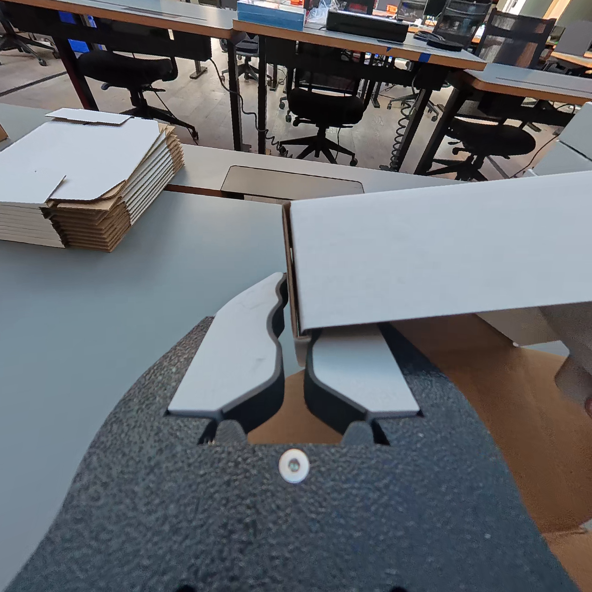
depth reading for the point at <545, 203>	3.4 inches
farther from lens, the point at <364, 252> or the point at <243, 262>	The point at <243, 262>
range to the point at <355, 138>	101.6 inches
